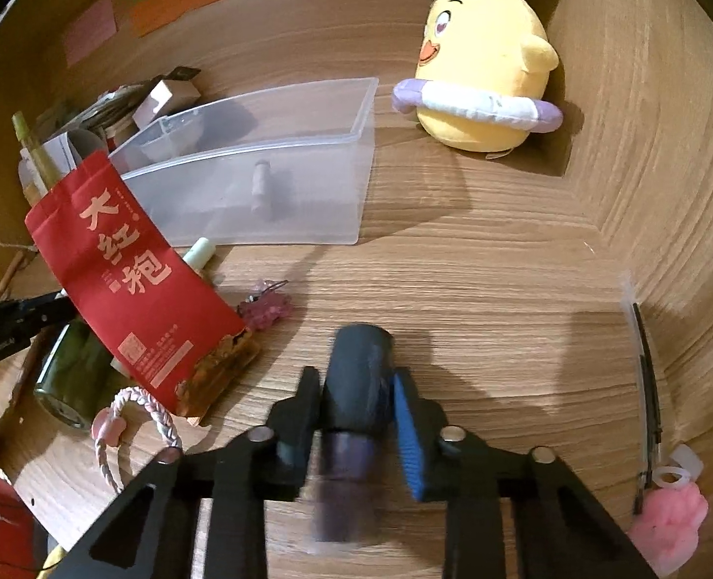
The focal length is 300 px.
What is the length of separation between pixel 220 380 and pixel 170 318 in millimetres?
37

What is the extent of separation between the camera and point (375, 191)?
0.230 metres

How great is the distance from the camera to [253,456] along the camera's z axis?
0.216 feet

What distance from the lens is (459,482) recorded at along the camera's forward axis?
5.7cm

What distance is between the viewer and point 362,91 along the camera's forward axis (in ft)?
0.784

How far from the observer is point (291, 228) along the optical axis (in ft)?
0.604

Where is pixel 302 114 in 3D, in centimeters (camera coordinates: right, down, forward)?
(-5.3, -17.3, 26.3)

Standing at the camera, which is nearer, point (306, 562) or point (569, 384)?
point (306, 562)

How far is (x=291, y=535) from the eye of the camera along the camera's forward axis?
88 mm

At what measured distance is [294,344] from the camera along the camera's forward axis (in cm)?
14.7

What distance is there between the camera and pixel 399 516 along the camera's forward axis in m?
0.090

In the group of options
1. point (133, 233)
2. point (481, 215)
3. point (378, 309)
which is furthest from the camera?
point (481, 215)

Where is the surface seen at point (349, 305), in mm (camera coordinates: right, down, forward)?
(-4, 8, 160)

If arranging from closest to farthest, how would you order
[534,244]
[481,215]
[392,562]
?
[392,562] → [534,244] → [481,215]

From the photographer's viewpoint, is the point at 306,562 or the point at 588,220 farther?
the point at 588,220

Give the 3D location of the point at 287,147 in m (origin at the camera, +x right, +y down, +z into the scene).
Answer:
(-0.034, -0.070, 0.135)

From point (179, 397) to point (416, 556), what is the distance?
0.382 feet

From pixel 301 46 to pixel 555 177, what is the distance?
33.0cm

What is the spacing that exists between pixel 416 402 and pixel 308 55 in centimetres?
39.9

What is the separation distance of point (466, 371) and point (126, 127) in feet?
1.548

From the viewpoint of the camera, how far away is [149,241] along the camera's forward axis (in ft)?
0.375

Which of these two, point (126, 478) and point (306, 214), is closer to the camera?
point (126, 478)

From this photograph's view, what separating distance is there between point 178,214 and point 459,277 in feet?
0.616
